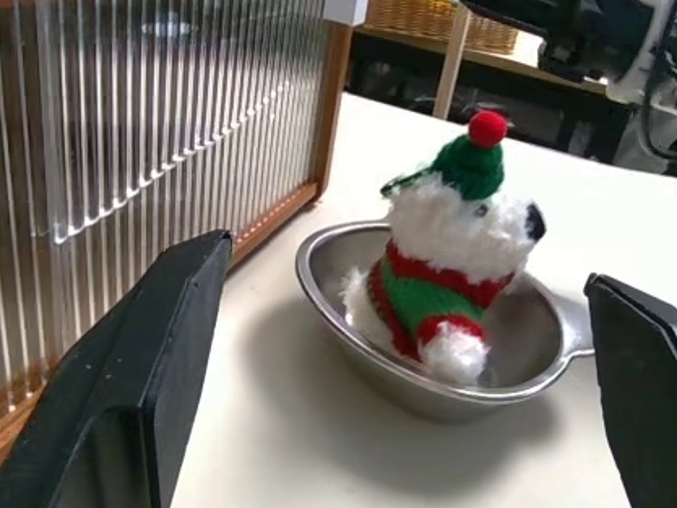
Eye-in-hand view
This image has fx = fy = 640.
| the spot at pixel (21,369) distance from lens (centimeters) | 21.6 |
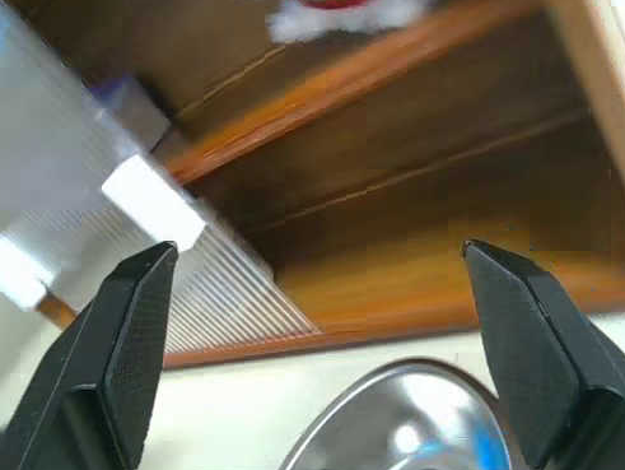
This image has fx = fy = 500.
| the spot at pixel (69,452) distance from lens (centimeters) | 6.5 |
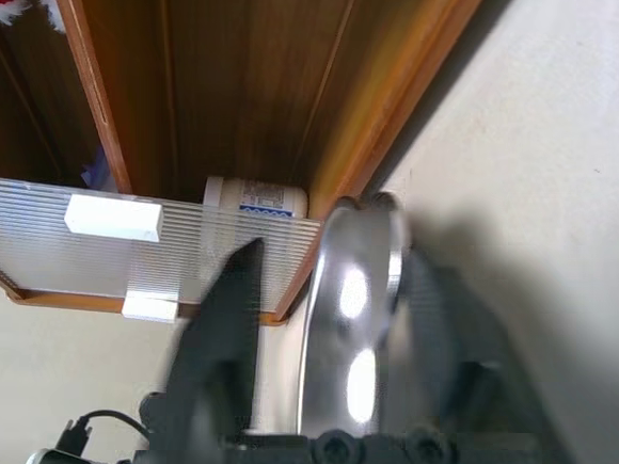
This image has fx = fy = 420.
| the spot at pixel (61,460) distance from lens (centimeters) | 31.8 |
